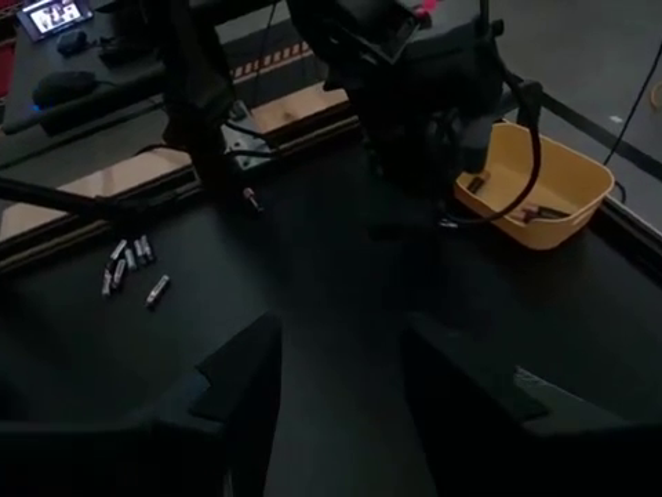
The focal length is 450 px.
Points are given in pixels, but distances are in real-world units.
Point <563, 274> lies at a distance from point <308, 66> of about 2.350m.
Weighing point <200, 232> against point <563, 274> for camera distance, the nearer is point <563, 274>.
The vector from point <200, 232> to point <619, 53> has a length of 2.401m.
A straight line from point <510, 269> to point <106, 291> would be 0.479m long.
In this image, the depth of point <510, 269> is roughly 0.490m.
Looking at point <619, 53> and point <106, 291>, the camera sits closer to point <106, 291>.
